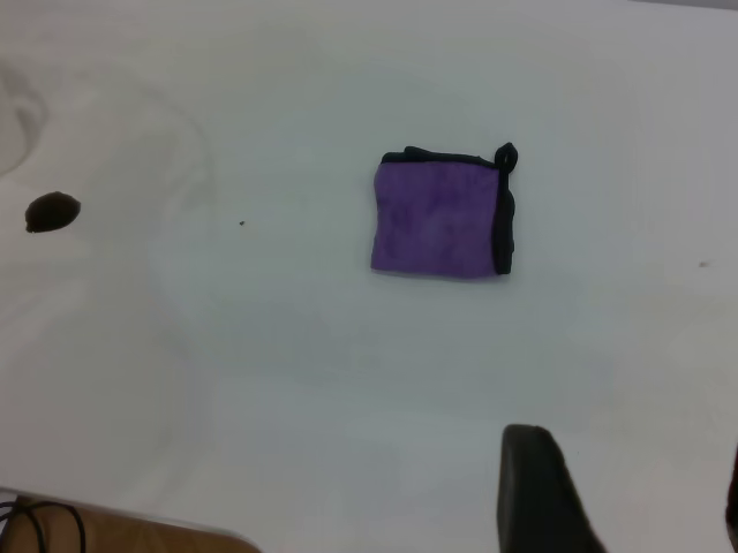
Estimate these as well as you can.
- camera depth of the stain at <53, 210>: 60.4 centimetres.
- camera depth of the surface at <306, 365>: 51.6 centimetres.
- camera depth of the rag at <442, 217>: 56.6 centimetres.
